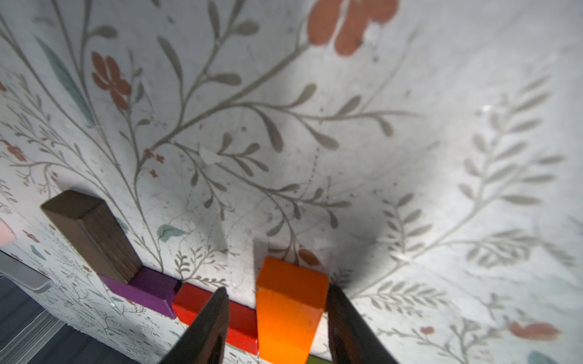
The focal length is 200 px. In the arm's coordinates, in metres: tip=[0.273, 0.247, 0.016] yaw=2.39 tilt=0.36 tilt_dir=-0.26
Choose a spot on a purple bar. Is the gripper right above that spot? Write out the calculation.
Purple bar: at (150, 290)
Spot straight below the gripper: (284, 294)
Offset right in the image ≈ -0.093 m
Offset up in the image ≈ -0.041 m
Image right, in the arm's axes = (cos(yaw), sin(yaw)) = (cos(2.39), sin(2.39)) = (-0.731, 0.683)
Image up, in the arm's axes = (-sin(yaw), cos(yaw)) = (-0.683, -0.731)
Move = offset right · image right + offset up · image up = -0.093 · (-0.731, 0.683) + (-0.041) · (-0.683, -0.731) = (0.096, -0.034) m
Target = tip + move = (0.273, 0.247) + (0.096, -0.034) = (0.369, 0.213) m
Length of the move = √(0.096² + (-0.034)²) = 0.102 m
Lined up (within 0.02 m)? 0.102 ≥ 0.02, so no
